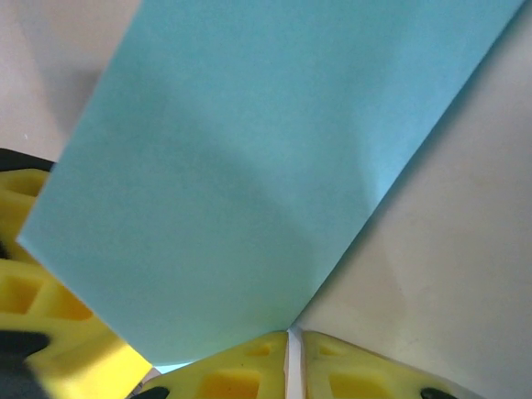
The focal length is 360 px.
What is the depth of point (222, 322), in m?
0.087
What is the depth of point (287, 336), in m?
0.087
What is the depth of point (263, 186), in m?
0.065
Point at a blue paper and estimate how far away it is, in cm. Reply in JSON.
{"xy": [248, 128], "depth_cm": 5.9}
